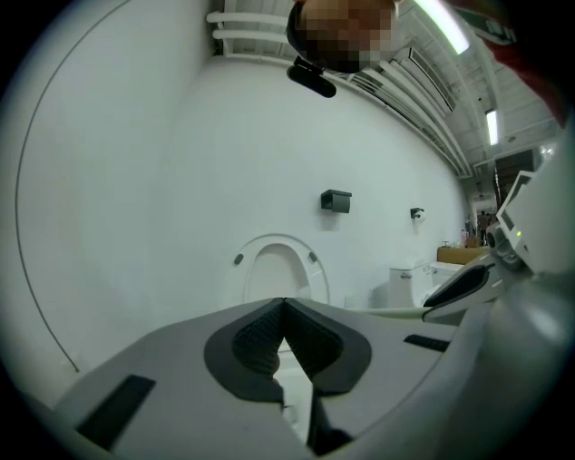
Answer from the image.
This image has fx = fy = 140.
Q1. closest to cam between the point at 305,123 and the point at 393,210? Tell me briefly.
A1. Looks like the point at 305,123.

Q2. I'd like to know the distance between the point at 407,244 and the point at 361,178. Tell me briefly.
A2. Roughly 81.3cm.

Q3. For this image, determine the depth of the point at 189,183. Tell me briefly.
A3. 67.0cm or so.

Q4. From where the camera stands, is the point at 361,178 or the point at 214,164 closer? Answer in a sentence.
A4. It looks like the point at 214,164 is nearer.

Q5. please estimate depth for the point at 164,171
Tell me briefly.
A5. 62.6cm from the camera.

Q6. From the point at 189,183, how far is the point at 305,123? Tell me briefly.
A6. approx 90.8cm

